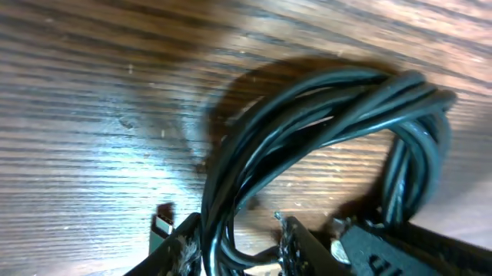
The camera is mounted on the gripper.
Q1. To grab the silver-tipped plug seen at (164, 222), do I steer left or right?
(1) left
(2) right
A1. 1

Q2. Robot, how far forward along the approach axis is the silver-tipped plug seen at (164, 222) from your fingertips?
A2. 1.2 cm

